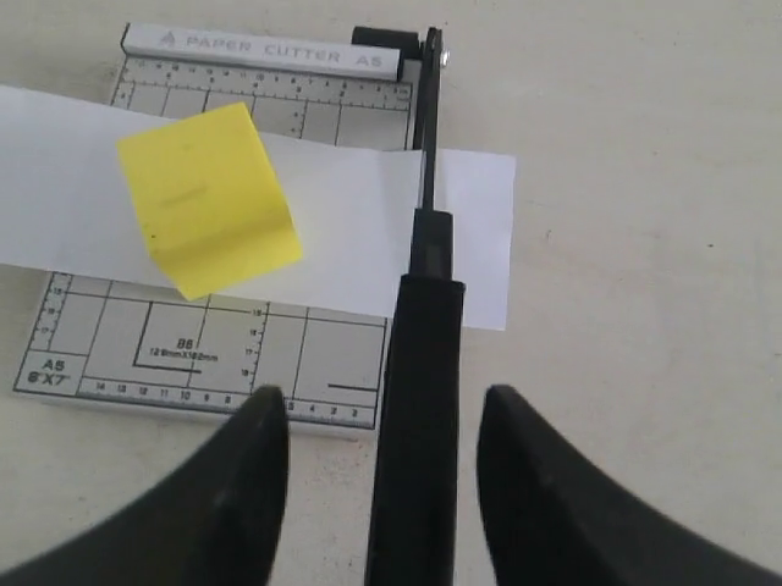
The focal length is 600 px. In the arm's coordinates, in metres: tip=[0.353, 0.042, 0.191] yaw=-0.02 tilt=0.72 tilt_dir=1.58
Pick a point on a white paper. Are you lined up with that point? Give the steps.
White paper: at (66, 213)
Where the gripper would land if it went straight down: (387, 439)
Offset right in the image ≈ -0.171 m
Offset up in the image ≈ 0.126 m
Image right, in the arm's axes = (cos(yaw), sin(yaw)) = (cos(-0.02), sin(-0.02)) = (1.000, -0.020)
Image up, in the arm's axes = (-sin(yaw), cos(yaw)) = (0.020, 1.000)
Move = offset right * image right + offset up * image up = -0.171 * (1.000, -0.020) + 0.126 * (0.020, 1.000) = (-0.168, 0.129) m
Goal = tip + move = (0.353, 0.042) + (-0.168, 0.129) = (0.185, 0.171) m
Length of the move = sqrt((-0.168)^2 + 0.129^2) = 0.212 m
Lined up (within 0.02 m)? 0.212 >= 0.02, so no
